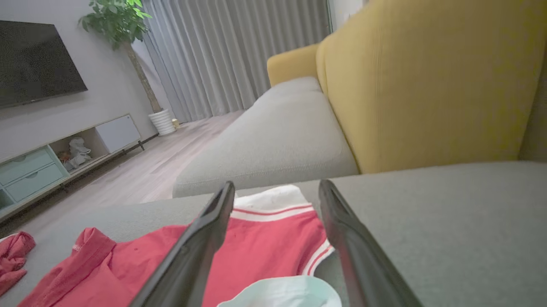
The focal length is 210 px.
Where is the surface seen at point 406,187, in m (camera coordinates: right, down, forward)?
(0.196, 0.026, 0.309)

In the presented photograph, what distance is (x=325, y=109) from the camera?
0.970 meters

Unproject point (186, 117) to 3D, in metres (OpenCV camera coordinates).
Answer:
(-1.689, -1.034, 4.040)

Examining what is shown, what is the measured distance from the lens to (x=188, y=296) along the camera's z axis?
2.38 inches

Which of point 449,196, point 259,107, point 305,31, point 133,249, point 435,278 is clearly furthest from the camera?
point 305,31

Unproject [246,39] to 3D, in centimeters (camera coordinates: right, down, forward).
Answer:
(-42.7, -208.6, 329.8)

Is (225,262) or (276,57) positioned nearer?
(225,262)

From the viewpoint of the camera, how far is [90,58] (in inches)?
100.49

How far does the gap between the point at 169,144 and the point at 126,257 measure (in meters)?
2.743

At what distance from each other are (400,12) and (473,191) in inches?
12.13

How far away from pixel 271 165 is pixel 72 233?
1.543 feet

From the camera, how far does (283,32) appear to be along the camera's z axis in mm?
3192

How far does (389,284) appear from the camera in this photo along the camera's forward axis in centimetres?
5.7

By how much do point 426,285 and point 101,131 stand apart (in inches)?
114.58

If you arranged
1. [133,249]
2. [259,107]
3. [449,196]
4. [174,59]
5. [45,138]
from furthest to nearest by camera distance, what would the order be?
1. [174,59]
2. [45,138]
3. [259,107]
4. [133,249]
5. [449,196]

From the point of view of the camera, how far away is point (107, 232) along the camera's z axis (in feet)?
1.287

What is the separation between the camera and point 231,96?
12.279 feet

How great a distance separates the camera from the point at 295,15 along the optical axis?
10.084 ft

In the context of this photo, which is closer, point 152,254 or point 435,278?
point 435,278

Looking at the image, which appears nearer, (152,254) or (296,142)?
(152,254)

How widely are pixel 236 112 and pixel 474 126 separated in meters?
3.690

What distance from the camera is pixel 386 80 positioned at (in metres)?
0.387

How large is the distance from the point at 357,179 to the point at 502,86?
303 mm
